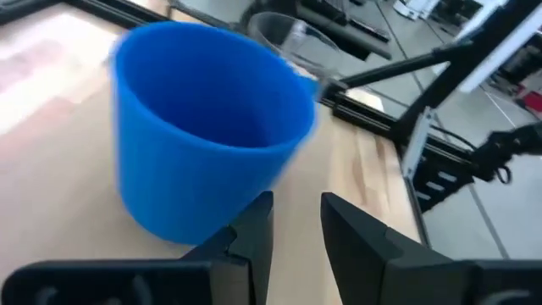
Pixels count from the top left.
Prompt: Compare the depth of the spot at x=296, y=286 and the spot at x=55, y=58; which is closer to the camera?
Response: The spot at x=296, y=286

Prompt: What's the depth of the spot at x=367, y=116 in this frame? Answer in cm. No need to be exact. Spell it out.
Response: Sixty-five centimetres

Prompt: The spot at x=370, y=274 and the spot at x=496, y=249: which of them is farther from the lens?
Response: The spot at x=496, y=249

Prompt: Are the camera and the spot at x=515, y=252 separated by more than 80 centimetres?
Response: Yep

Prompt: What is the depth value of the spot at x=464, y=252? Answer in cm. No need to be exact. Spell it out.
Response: One hundred seventy-one centimetres

